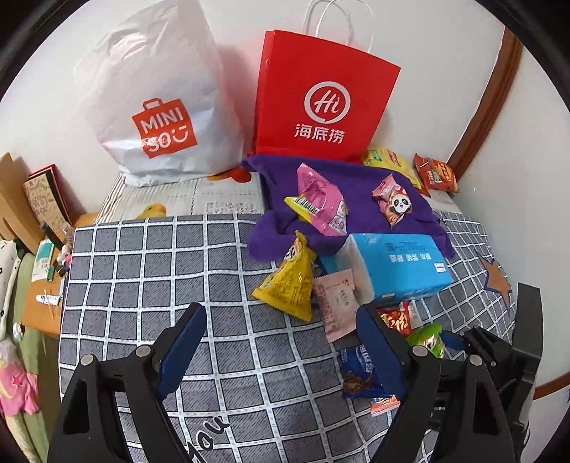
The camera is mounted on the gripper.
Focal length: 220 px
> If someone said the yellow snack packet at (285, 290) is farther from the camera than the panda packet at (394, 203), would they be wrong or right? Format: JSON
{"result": "wrong"}
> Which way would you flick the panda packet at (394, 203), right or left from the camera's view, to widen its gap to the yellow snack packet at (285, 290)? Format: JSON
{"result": "right"}
